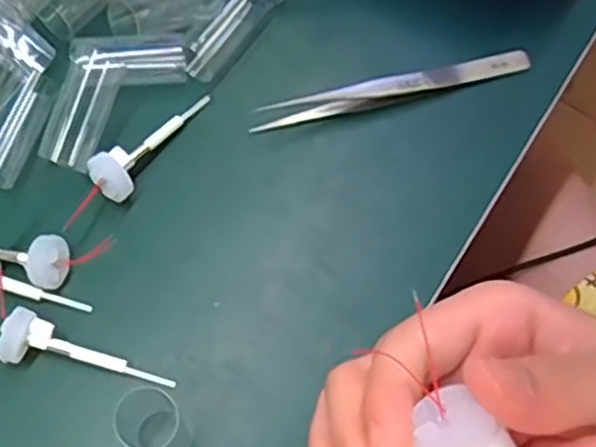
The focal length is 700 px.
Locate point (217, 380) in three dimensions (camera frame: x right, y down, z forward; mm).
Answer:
(-32, 61, 269)

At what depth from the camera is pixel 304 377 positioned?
0.894 ft

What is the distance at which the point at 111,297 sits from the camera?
28.0 cm

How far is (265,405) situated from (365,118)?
134 millimetres

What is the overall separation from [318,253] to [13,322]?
123 millimetres

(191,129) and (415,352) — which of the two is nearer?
(415,352)

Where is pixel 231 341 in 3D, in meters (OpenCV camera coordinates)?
(-0.027, 0.047, 0.275)

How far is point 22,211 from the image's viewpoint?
0.297 meters

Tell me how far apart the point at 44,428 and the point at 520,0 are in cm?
28.5

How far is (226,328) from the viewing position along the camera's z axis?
0.278 meters

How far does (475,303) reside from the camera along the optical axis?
19.8 centimetres

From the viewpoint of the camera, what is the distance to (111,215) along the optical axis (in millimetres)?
294

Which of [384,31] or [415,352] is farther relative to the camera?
[384,31]

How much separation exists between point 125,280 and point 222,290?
0.040 meters

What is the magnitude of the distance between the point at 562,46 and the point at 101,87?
21.1 centimetres

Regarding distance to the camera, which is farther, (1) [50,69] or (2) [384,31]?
(2) [384,31]

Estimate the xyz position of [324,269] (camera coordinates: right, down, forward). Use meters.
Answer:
(0.010, 0.019, 0.290)

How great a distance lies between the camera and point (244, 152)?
12.12 inches

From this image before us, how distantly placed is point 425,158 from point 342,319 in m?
0.084

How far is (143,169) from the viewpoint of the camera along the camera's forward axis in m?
0.302

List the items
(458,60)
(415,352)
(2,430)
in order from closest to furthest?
(415,352)
(2,430)
(458,60)

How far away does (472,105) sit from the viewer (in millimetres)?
326

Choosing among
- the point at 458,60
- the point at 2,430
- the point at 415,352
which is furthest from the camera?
the point at 458,60
